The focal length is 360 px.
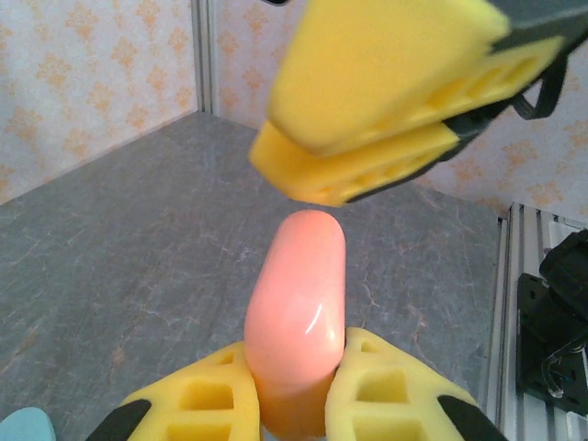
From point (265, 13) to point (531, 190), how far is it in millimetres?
623

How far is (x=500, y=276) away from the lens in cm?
54.1

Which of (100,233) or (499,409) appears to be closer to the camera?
(499,409)

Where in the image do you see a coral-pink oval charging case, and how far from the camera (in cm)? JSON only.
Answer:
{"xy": [296, 303], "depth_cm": 7.2}

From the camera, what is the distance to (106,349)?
15.27 inches

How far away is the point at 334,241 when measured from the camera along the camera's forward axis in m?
0.096

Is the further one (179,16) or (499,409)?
(179,16)

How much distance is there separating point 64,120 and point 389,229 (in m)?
0.577

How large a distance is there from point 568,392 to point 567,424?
3.2cm

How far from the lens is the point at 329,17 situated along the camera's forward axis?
0.196ft

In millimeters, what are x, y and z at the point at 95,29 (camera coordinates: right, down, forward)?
(-327, -322, 602)

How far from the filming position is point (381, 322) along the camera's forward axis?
0.452 meters

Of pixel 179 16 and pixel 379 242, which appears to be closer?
pixel 379 242

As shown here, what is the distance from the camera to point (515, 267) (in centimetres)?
55.3

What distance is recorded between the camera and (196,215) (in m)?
0.576

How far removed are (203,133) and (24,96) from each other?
0.328 m

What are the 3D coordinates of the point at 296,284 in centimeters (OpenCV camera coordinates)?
(0.1, 1.3, 7.7)

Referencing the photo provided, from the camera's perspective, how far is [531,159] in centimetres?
64.4
